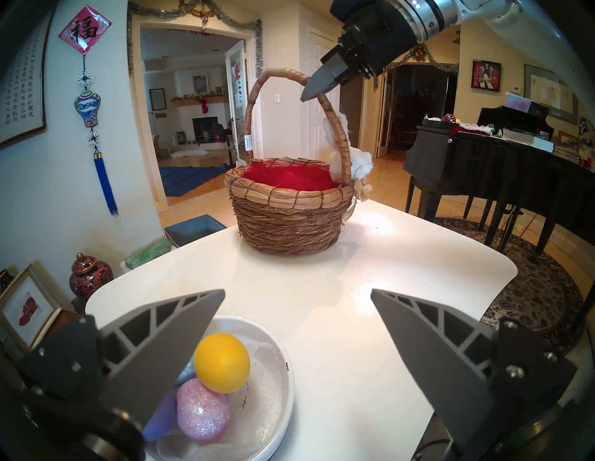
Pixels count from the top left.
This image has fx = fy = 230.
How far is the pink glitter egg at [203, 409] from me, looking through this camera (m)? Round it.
From the lens, the pink glitter egg at [203, 409] is about 0.14 m away.

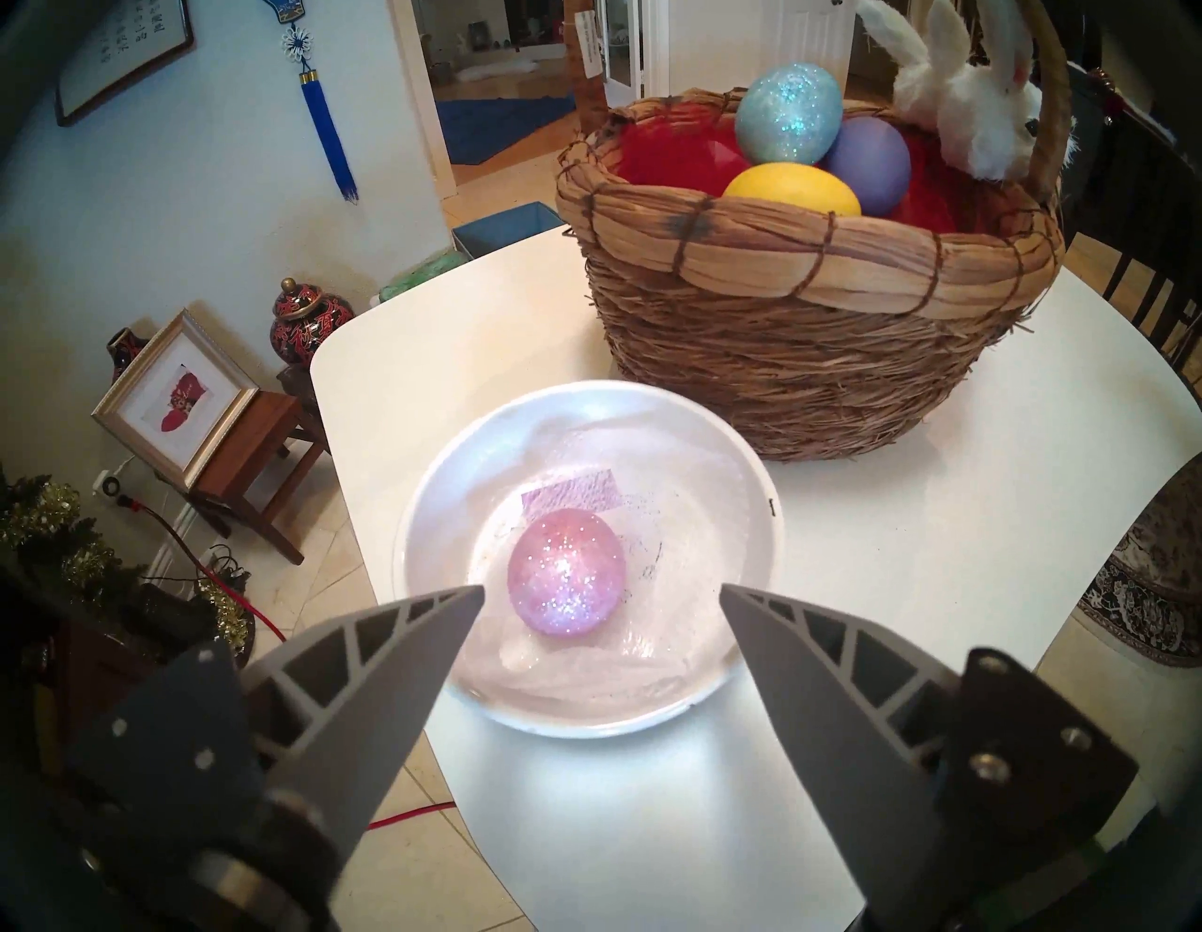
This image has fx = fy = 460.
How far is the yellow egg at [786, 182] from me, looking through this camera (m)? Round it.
From the lens, the yellow egg at [786, 182] is about 0.15 m away.

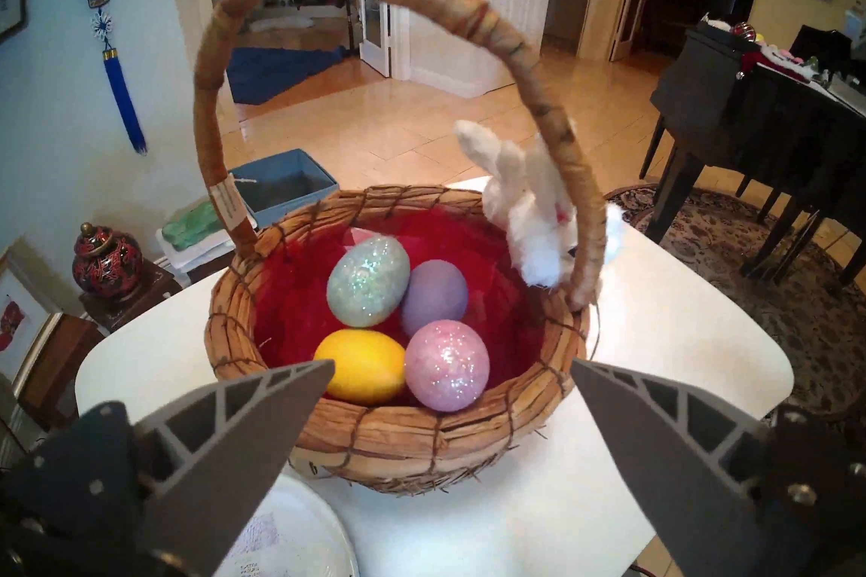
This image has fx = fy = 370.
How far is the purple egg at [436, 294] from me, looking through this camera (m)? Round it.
From the lens, the purple egg at [436, 294] is about 0.21 m away.

